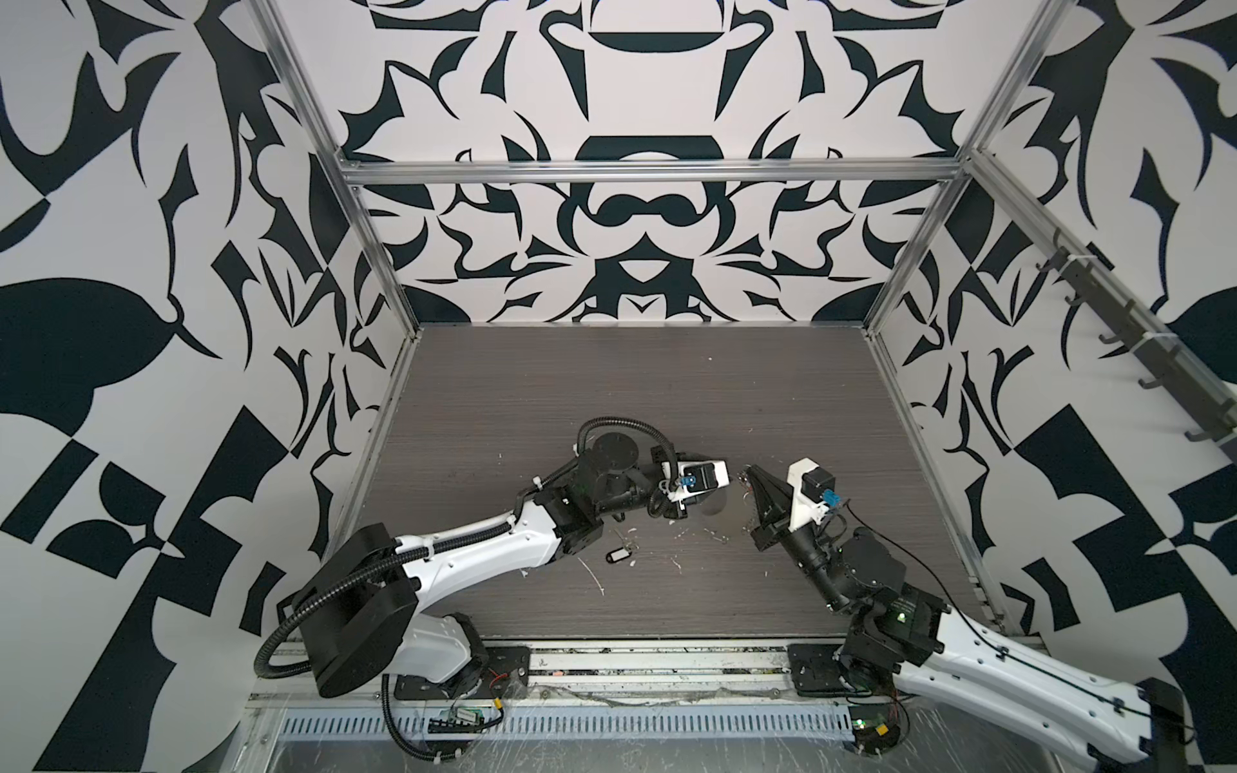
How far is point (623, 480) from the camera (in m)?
0.589
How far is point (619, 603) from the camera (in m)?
0.828
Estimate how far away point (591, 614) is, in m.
0.816
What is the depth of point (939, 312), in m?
1.053
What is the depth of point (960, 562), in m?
0.882
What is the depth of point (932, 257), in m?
1.070
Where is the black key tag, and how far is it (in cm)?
(613, 556), 87.0 cm
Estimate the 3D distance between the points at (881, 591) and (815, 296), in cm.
83.9
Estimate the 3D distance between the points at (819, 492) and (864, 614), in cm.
15.5
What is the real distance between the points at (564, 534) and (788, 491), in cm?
30.6
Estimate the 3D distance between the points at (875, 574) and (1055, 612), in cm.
50.7
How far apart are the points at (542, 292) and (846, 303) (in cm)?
77.0
